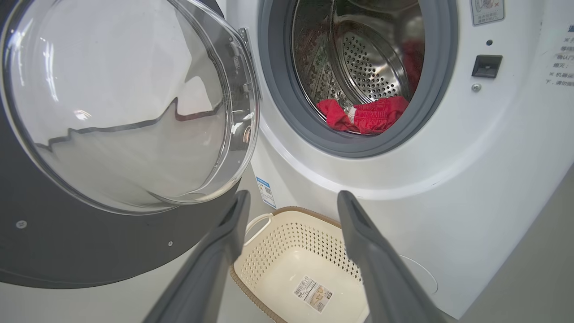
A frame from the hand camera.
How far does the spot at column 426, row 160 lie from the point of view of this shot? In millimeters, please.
I'd say 294 mm.
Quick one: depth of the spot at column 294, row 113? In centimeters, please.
Its depth is about 44.6 cm.
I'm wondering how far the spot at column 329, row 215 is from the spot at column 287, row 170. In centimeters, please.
14.0 cm or so.
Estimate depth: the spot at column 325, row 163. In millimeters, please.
It's about 441 mm away.
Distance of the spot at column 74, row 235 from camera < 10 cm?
no
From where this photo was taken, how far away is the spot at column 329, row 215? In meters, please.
Approximately 0.495 m.
